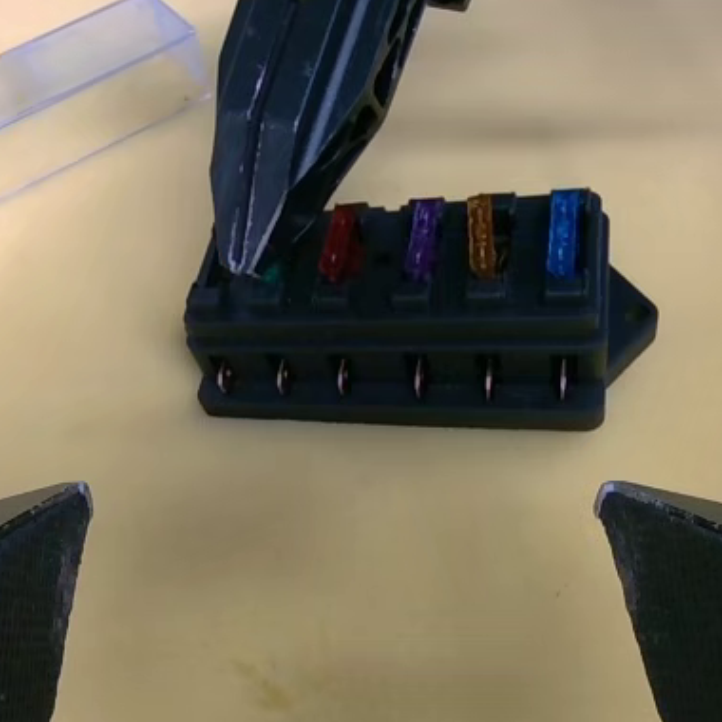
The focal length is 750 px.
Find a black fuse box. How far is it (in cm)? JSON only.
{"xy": [382, 341], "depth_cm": 15.4}
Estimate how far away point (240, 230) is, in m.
0.150
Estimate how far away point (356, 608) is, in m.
0.150
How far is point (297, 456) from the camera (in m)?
0.172
